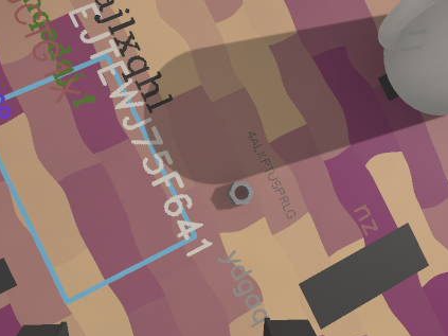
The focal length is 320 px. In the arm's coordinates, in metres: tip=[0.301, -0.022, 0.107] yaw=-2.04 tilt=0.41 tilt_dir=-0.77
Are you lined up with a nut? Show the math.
Nut: at (247, 193)
Spot straight below the gripper: (158, 293)
Error right in the picture ≈ 0.052 m
Error up in the picture ≈ 0.055 m
Picture right, in the arm's axes = (cos(yaw), sin(yaw)) = (cos(-2.04), sin(-2.04)) = (-0.452, -0.892)
Picture up, in the arm's axes = (-sin(yaw), cos(yaw)) = (0.892, -0.452)
Move = error right × picture right + error up × picture up = 0.052 × (-0.452, -0.892) + 0.055 × (0.892, -0.452) = (0.026, -0.071) m
New position = tip + move = (0.301, -0.022) + (0.026, -0.071) = (0.327, -0.093) m
Length of the move = √(0.026² + (-0.071)²) = 0.076 m
Lined up (within 0.02 m)? 0.076 ≥ 0.02, so no
